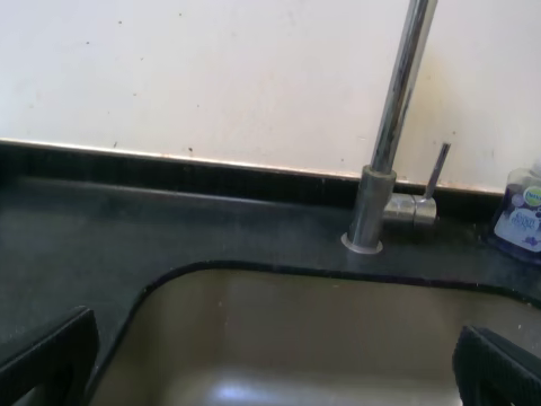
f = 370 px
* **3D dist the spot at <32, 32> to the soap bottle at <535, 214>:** 25 inches
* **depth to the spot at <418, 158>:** 20 inches
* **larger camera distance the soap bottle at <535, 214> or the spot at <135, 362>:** The soap bottle at <535, 214>
